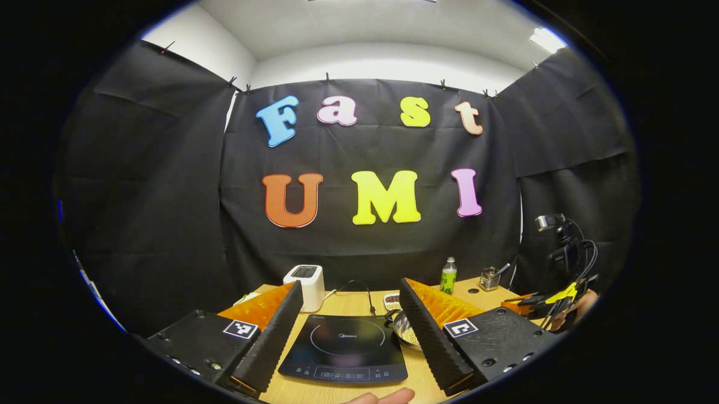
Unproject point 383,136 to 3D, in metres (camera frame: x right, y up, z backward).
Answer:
(0.126, 0.380, -0.932)

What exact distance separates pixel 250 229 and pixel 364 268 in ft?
1.959

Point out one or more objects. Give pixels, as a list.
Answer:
- cooktop (344, 348)

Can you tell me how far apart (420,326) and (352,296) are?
0.742 meters

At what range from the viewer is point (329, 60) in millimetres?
1011

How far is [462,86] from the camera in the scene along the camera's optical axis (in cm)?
97.1

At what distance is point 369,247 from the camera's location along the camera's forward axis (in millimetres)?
879

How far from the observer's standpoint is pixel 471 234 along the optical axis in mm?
854

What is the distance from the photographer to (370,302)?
0.664m

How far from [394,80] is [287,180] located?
3.077ft

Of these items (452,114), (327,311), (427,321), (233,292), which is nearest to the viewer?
(427,321)

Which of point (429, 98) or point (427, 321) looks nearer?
point (427, 321)

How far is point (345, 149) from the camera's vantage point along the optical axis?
3.021ft

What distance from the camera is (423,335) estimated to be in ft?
0.251

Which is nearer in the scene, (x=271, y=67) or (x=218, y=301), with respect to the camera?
(x=218, y=301)

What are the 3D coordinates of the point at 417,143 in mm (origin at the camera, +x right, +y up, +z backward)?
(301, 340, -913)

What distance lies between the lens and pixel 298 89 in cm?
91.5

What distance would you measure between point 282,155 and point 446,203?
34.04 inches
